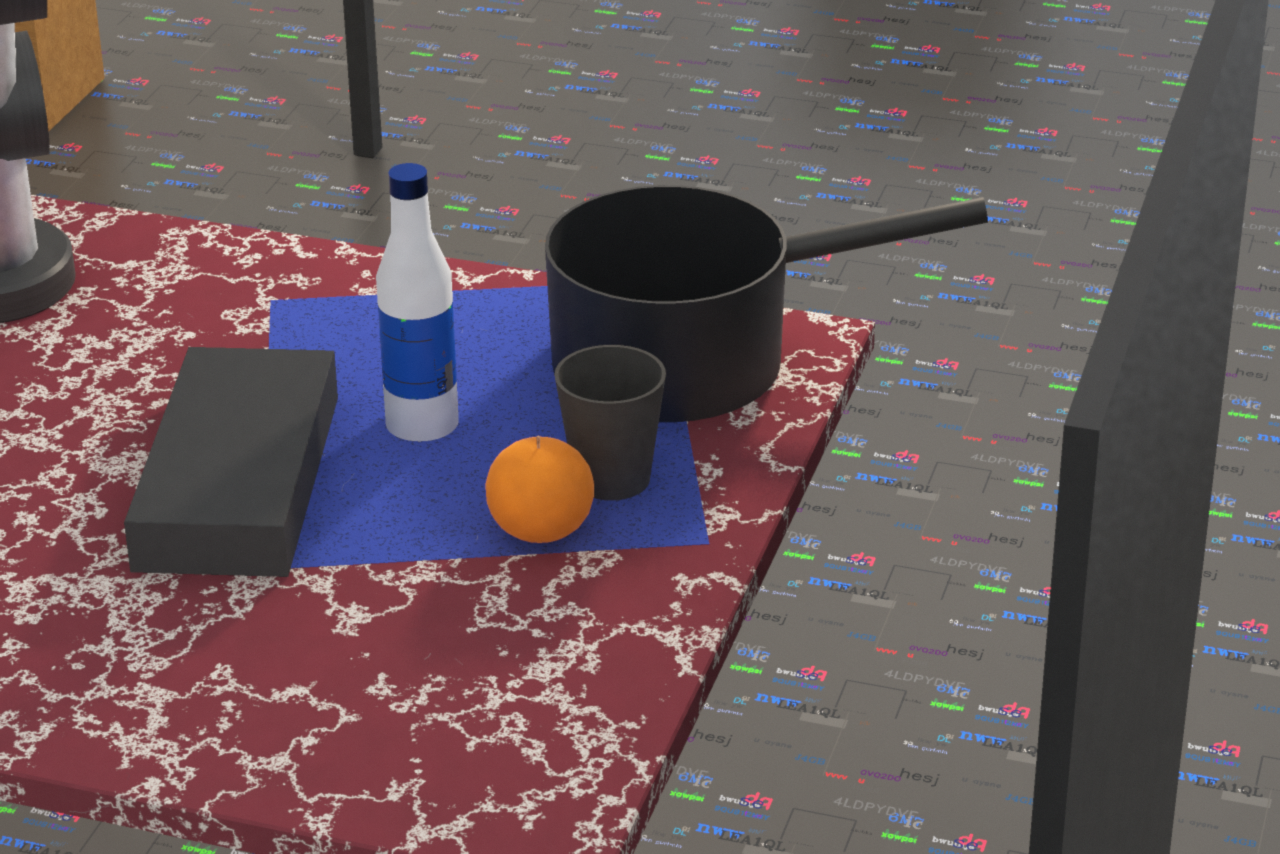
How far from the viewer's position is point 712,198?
2.516m

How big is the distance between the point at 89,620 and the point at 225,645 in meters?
0.110

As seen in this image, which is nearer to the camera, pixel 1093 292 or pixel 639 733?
pixel 639 733

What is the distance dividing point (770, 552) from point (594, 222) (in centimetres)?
37.9

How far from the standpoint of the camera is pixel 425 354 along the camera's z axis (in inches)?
92.77

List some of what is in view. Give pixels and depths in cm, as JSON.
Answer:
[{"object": "pot", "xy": [693, 263], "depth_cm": 255.5}, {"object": "cup", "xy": [612, 414], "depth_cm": 226.8}]

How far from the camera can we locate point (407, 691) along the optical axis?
2.123 m

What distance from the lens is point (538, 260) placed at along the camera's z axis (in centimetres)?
414.1

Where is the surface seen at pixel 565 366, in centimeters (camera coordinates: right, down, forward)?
(-5.8, -4.7, 231.5)

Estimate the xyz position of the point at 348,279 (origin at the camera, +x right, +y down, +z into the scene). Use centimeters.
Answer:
(-25.9, -13.1, 262.4)

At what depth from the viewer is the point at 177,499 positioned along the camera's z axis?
2.247 metres

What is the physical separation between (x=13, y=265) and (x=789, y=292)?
5.471ft

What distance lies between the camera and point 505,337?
8.321 feet

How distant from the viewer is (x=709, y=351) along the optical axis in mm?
2389

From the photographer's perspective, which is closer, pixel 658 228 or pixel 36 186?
pixel 658 228

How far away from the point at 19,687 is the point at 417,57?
2679mm

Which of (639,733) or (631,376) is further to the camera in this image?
(631,376)

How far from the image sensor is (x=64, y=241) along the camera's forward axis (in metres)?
2.615
